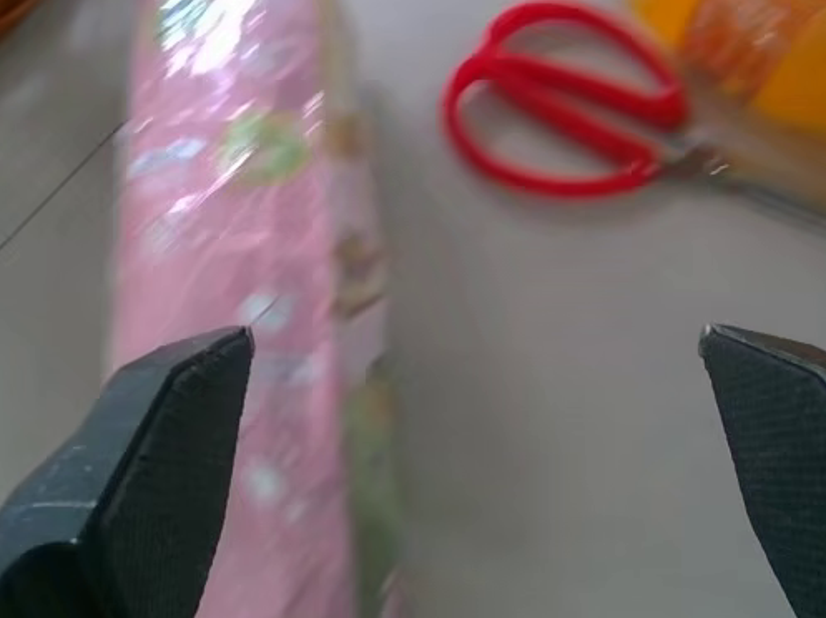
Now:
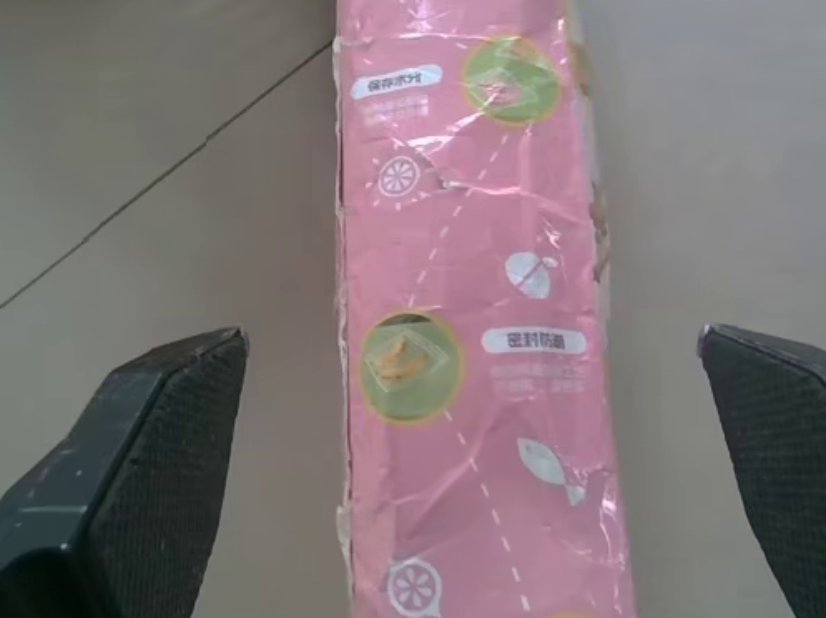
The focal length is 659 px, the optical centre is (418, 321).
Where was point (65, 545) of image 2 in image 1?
on the gripper
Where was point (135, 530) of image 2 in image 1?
on the gripper
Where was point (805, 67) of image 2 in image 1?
[424, 150]
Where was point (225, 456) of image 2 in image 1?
on the gripper
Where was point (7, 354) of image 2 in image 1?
out of view
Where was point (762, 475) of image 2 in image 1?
on the gripper
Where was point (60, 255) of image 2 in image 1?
out of view
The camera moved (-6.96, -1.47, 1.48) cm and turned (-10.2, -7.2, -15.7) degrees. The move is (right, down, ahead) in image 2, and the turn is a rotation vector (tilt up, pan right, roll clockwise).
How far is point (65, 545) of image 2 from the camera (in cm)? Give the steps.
In image 1: it moves with the camera, so can't triangulate
Depth ~ 5.5 cm
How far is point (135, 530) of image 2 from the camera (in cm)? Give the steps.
In image 1: it moves with the camera, so can't triangulate
Depth ~ 6.3 cm
